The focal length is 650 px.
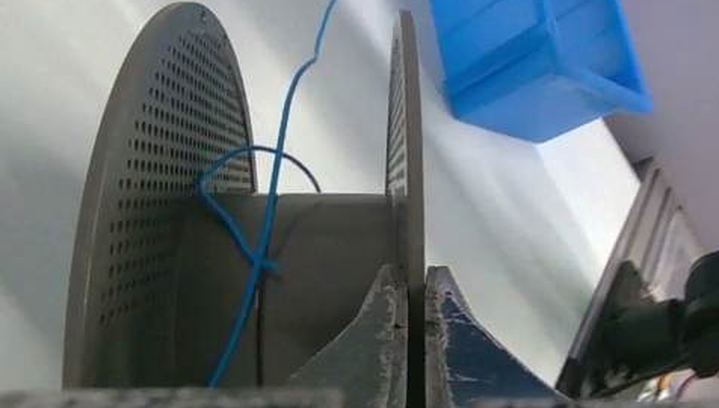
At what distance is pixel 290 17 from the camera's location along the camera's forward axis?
0.45 m

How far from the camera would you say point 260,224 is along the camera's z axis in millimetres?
190

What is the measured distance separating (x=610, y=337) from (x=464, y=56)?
28.1 centimetres

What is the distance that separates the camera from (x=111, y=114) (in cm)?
14.4

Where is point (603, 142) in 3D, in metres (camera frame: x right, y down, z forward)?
(0.278, -0.070, 0.714)

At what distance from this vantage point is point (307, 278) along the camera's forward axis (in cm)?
18.5

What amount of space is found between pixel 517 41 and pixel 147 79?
373 millimetres

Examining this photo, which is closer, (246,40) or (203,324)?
(203,324)

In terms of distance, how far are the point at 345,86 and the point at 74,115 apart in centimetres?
18.9

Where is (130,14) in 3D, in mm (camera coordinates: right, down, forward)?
(-123, -103, 365)

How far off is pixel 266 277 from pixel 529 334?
0.37m

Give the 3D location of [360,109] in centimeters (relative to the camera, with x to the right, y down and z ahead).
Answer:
(0.2, -6.7, 46.1)

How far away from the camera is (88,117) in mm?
329

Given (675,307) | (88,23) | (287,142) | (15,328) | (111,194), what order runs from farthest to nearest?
(675,307) → (287,142) → (88,23) → (15,328) → (111,194)

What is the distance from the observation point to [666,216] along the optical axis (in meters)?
0.77

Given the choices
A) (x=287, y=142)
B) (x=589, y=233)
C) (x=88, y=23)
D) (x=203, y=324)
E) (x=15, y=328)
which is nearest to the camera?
(x=203, y=324)

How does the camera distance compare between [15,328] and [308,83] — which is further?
[308,83]

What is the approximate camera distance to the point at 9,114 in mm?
306

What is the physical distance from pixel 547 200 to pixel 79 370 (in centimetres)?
51.7

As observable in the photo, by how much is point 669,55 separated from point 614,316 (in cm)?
33.8

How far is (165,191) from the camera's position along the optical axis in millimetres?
166

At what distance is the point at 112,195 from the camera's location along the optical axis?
0.14m

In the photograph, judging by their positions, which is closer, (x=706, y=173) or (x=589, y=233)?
(x=589, y=233)
